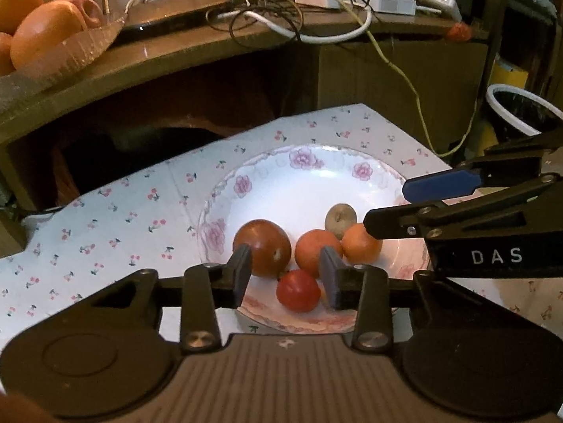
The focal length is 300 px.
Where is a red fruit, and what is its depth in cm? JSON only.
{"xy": [298, 290], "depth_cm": 17.9}
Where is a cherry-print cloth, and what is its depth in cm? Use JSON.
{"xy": [125, 225], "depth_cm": 25.6}
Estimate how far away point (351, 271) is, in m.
0.110
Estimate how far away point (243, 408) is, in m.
0.038
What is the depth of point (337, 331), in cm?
15.6
